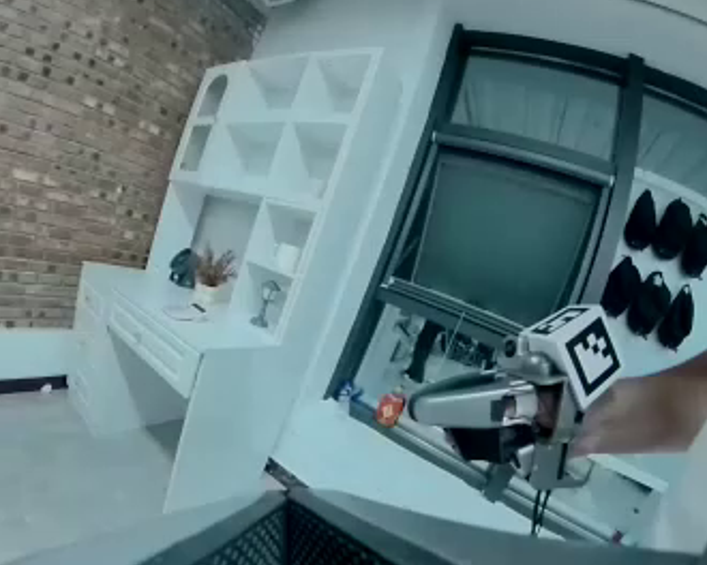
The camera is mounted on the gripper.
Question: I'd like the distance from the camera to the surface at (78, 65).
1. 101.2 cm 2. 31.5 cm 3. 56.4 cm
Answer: 1

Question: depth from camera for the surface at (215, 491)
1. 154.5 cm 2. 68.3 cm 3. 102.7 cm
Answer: 3

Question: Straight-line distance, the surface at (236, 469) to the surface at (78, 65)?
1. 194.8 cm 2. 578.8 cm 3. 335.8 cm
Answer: 1

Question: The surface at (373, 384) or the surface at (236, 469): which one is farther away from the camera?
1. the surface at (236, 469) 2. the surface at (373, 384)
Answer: 2

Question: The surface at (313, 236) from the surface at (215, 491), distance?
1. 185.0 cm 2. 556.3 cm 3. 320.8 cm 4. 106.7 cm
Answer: 4

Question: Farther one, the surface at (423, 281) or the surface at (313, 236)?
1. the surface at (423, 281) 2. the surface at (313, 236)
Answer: 1

